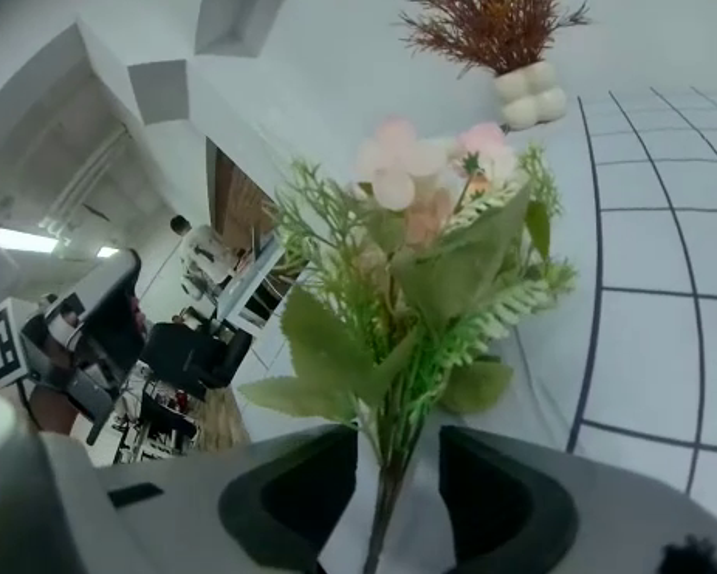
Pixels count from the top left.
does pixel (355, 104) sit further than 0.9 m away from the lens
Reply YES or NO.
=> NO
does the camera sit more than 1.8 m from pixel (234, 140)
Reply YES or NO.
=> NO
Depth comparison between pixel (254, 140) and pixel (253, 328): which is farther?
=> pixel (253, 328)
